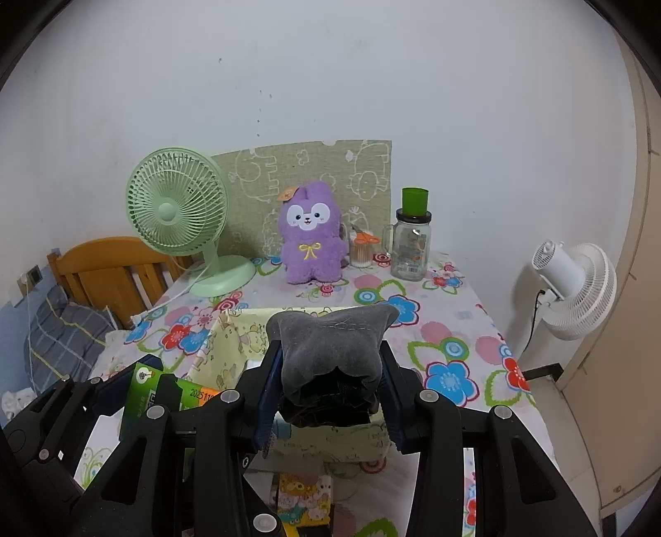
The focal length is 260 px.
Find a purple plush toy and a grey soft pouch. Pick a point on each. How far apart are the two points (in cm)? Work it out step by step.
Purple plush toy: pixel (313, 252), depth ≈ 50.3 cm
Grey soft pouch: pixel (331, 358), depth ≈ 8.8 cm
Difference in the image plane ≈ 9.3 cm
Depth difference = 50.3 − 8.8 = 41.5 cm
Straight-line distance = √(difference in the image plane² + depth difference²) = √(9.3² + 41.5²) = 42.5 cm
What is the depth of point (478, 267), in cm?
63.7
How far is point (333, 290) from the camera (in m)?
0.502
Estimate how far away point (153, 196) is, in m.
0.351
